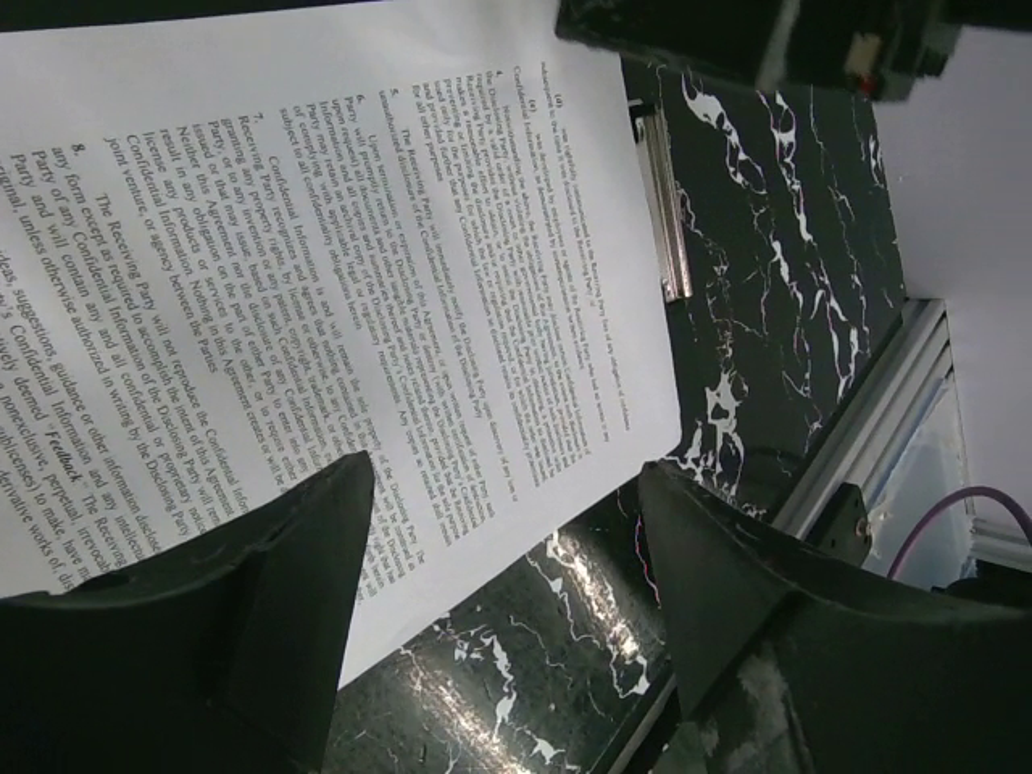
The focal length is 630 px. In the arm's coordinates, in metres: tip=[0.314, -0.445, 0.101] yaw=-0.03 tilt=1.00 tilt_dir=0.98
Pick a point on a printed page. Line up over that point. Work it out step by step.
Printed page: pixel (307, 237)
Where the gripper would land: (354, 433)
Gap right in the image ≈ -0.017 m
Gap up in the image ≈ 0.064 m
Image right, in the arm's axes = (cos(yaw), sin(yaw)) = (cos(-0.03), sin(-0.03)) = (1.000, -0.030)
Image up, in the arm's axes = (-sin(yaw), cos(yaw)) = (0.030, 1.000)
Move = gap right · image right + gap up · image up = -0.017 · (1.000, -0.030) + 0.064 · (0.030, 1.000) = (-0.015, 0.065) m
New position = tip + move = (0.314, -0.445) + (-0.015, 0.065) = (0.299, -0.380) m
Distance to move = √((-0.015)² + 0.065²) = 0.067 m
Lined up before the move (within 0.02 m)? 0.067 ≥ 0.02, so no
